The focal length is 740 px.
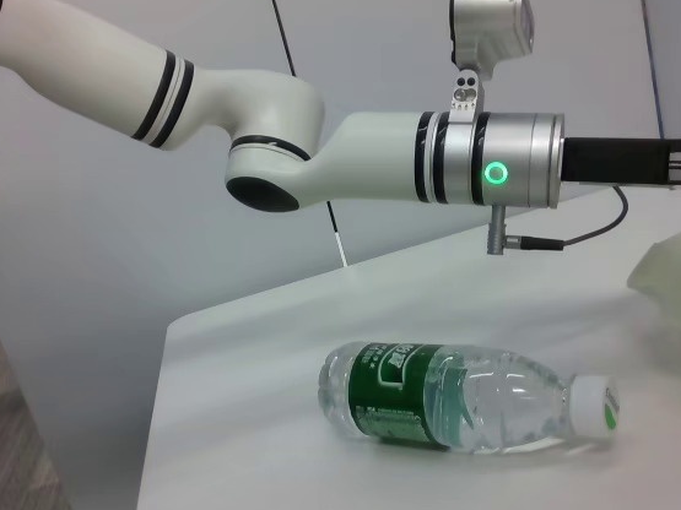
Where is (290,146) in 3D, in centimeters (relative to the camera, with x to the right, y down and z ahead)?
(-3.3, -7.2, 49.4)

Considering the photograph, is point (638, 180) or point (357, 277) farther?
point (357, 277)

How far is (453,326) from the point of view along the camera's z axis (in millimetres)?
618

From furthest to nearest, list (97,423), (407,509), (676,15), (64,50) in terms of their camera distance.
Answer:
(97,423)
(676,15)
(64,50)
(407,509)

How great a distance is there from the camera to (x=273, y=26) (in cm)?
79.5

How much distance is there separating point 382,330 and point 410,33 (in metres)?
0.354

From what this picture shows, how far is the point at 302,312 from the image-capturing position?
74.9cm

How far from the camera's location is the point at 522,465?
0.412 metres

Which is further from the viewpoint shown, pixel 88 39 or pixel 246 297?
pixel 246 297

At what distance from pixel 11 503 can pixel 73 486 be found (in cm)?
142.1

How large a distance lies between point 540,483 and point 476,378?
0.207 feet

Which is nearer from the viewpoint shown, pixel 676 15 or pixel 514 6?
pixel 514 6

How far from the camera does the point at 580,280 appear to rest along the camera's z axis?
64.5 cm

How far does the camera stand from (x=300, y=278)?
0.875 metres

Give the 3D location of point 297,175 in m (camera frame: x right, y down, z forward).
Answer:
(-0.028, -0.052, 0.486)

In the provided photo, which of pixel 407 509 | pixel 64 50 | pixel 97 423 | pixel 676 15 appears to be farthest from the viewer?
pixel 97 423

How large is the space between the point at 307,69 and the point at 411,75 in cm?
11.7

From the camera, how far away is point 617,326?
0.542 metres

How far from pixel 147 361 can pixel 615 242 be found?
20.87 inches

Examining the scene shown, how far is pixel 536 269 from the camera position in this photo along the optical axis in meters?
0.698

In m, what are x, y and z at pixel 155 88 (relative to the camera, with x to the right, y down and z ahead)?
(-0.119, -0.107, 0.483)

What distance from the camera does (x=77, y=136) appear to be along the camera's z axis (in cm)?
79.5

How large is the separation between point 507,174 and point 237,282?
0.483m
